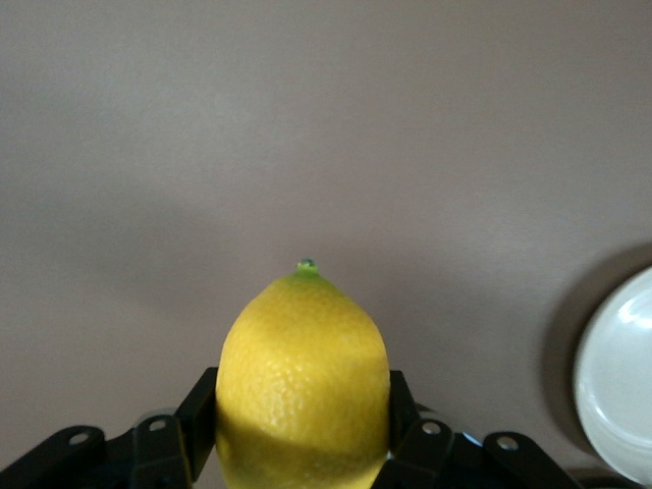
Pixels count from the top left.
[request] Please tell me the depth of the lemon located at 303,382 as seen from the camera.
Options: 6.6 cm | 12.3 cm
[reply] 12.3 cm
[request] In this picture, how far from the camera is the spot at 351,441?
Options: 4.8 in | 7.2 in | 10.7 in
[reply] 4.8 in
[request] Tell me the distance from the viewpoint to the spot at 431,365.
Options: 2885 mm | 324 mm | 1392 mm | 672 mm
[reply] 324 mm
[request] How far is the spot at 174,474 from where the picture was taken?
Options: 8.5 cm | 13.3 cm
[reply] 8.5 cm
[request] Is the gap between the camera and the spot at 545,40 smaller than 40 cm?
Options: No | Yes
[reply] Yes
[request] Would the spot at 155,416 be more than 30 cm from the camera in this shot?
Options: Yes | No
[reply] No
